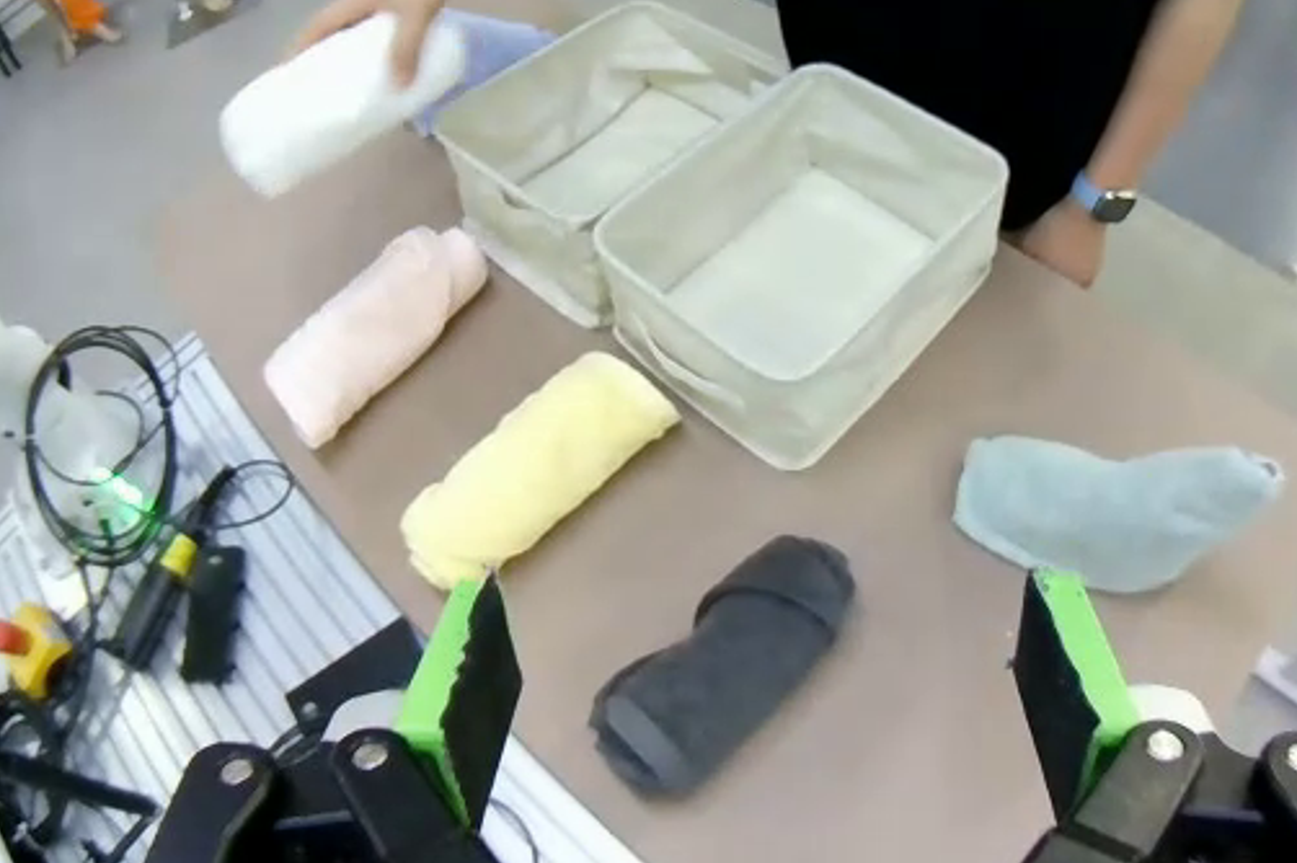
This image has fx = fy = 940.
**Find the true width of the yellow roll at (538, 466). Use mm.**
Something like 87 millimeters.

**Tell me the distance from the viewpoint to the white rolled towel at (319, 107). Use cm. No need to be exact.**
I'd say 64 centimeters.

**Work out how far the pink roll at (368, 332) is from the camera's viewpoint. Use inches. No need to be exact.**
It's 30 inches away.

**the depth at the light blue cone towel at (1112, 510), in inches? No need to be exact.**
23 inches.

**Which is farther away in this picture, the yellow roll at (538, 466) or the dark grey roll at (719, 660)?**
The yellow roll, it's more distant.

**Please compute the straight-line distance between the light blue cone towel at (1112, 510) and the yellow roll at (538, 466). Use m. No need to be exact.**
It's about 0.40 meters.

